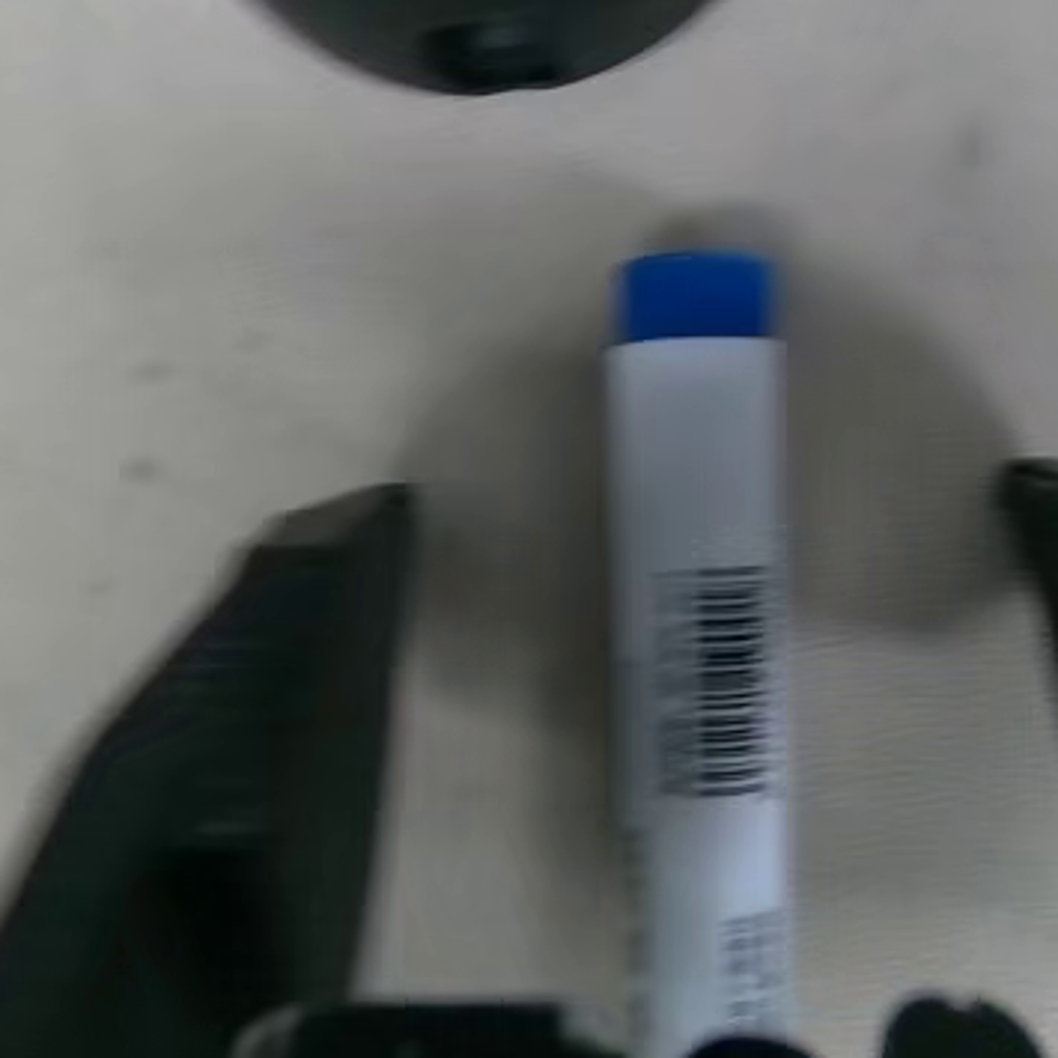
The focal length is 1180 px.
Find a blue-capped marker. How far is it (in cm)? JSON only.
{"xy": [698, 353], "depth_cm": 9.9}
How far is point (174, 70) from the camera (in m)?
0.11
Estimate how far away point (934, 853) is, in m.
0.10
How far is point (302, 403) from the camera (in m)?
0.11
